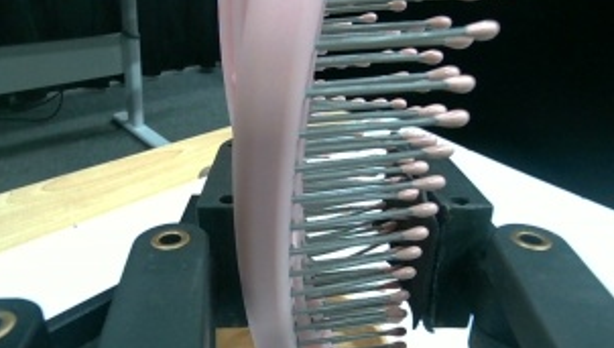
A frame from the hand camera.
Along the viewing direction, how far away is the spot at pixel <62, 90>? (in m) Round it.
That's 1.92 meters.

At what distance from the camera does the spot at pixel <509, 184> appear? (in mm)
459 millimeters, roughly.

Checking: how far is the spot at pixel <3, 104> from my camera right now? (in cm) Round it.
174 centimeters.

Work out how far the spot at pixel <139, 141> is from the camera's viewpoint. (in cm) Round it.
Depth: 176 centimeters.

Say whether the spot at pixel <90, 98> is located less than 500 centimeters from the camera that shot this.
yes

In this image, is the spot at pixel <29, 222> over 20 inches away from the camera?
no

